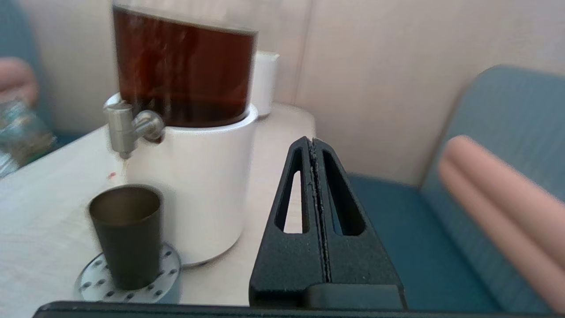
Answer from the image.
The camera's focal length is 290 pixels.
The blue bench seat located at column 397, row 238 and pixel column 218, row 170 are 88.6 cm apart.
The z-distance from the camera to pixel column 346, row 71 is 127.5 cm.
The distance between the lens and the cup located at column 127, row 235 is 30.2 cm.
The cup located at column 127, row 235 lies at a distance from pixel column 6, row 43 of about 145.5 cm.
